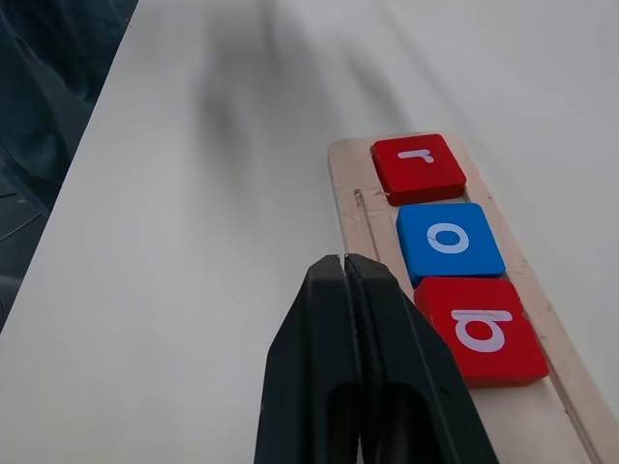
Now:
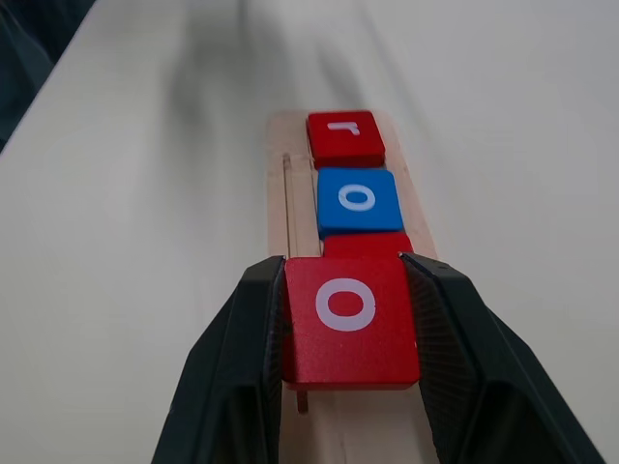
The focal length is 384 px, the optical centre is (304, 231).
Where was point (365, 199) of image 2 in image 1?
[457, 239]
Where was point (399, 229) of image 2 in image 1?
[501, 273]
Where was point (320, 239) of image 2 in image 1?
[414, 288]
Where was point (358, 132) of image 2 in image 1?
[432, 160]
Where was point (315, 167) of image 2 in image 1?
[391, 204]
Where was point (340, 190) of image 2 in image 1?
[428, 231]
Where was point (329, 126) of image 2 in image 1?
[399, 155]
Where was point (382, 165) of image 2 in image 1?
[464, 196]
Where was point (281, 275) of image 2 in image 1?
on the gripper
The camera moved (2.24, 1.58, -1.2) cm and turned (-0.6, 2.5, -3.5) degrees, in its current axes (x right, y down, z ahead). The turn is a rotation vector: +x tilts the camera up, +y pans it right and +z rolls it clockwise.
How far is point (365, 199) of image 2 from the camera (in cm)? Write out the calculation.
Match in image 1: (457, 239)
Lens distortion: small
Corrected for the turn = (457, 239) rotated by (0.6, -2.5, 3.5) degrees = (437, 244)
Shift in x = 437 - 365 = 72 px
Pixels from centre = 437 - 304 = 133 px
Depth = (focal length * move right - pixels from centre * move ahead) / shift = (384 * 2.24 - 133 * (-1.2)) / 72 = (860.16 - (-159.6)) / 72 = 1019.76 / 72 = 14.2 cm
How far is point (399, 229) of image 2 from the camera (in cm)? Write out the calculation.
Match in image 1: (501, 273)
Lens distortion: small
Corrected for the turn = (501, 273) rotated by (0.6, -2.5, 3.5) degrees = (477, 279)
Shift in x = 477 - 399 = 78 px
Pixels from centre = 477 - 304 = 173 px
Depth = (focal length * move right - pixels from centre * move ahead) / shift = (384 * 2.24 - 173 * (-1.2)) / 78 = (860.16 - (-207.6)) / 78 = 1067.76 / 78 = 13.7 cm
